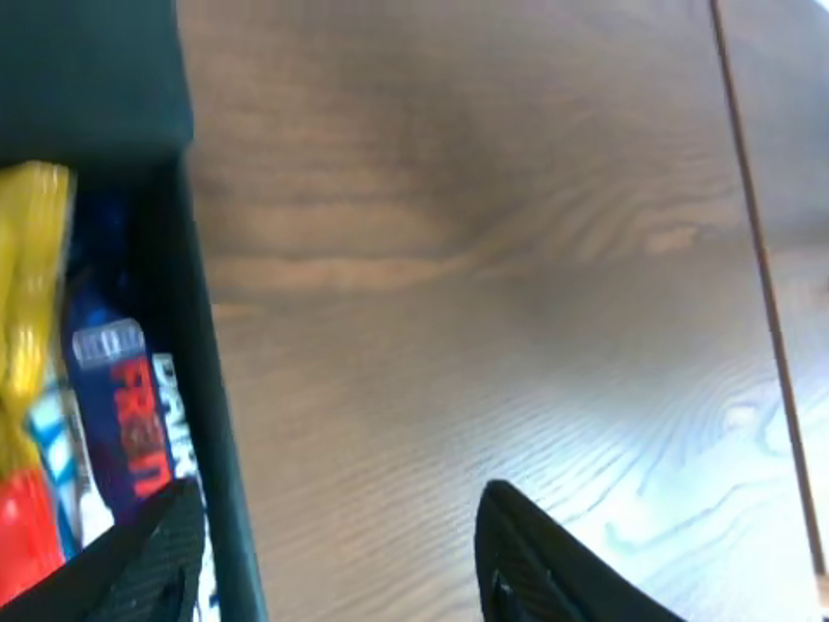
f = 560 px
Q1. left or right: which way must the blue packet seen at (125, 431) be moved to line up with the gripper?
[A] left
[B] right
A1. B

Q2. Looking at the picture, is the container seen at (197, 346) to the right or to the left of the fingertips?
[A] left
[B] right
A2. A

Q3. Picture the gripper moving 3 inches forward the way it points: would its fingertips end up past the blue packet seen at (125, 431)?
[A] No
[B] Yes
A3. B

